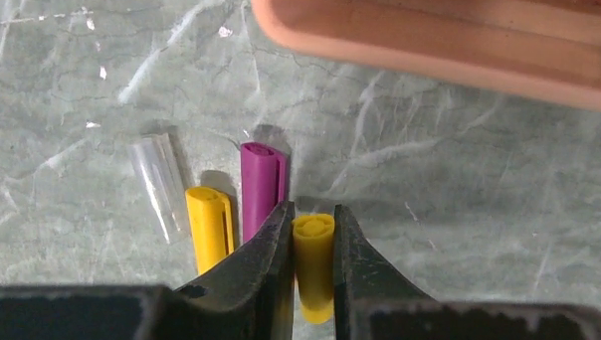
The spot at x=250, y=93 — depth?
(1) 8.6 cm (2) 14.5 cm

(2) 14.5 cm

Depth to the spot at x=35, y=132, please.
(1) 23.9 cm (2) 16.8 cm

(2) 16.8 cm

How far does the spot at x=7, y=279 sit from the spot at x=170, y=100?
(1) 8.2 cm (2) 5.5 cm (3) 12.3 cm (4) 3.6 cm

(3) 12.3 cm

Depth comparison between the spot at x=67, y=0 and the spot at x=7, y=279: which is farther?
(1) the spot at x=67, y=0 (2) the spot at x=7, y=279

(2) the spot at x=7, y=279

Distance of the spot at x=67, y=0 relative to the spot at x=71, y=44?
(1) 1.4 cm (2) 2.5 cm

(1) 1.4 cm

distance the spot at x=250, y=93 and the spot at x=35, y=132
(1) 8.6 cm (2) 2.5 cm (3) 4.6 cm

(1) 8.6 cm

